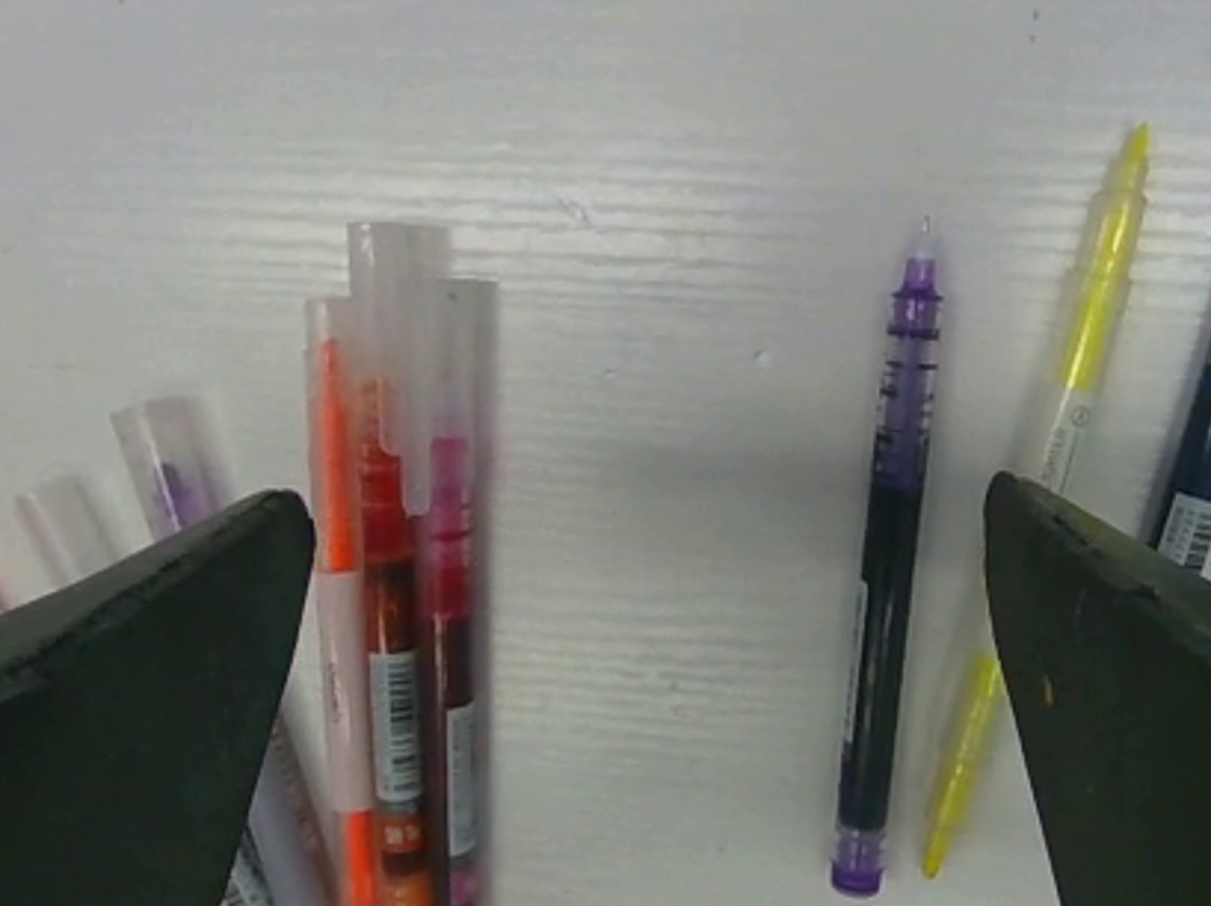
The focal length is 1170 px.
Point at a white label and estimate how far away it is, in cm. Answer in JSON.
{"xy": [392, 670], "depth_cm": 22.8}
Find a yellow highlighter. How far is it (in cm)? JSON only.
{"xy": [1123, 205], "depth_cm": 19.9}
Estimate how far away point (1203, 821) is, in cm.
8.8
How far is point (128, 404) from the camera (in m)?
0.243
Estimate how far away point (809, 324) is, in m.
0.214
